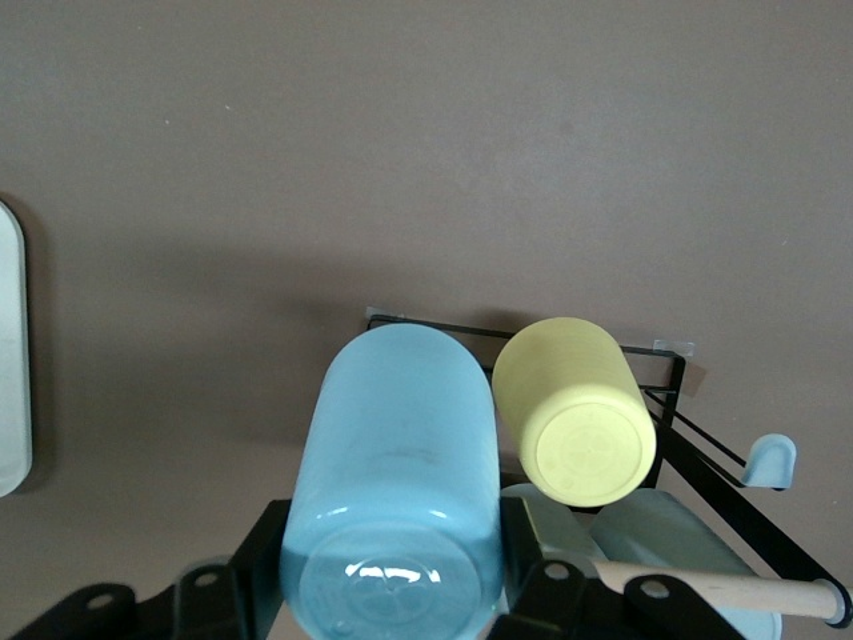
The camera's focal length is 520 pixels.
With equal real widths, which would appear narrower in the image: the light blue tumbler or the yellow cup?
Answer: the yellow cup
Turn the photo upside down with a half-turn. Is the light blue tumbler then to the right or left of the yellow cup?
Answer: right
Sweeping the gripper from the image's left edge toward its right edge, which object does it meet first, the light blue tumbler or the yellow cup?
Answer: the light blue tumbler
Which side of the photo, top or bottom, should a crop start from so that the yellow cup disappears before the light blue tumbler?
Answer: top
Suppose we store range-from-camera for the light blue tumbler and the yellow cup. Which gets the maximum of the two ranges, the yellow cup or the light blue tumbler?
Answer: the yellow cup
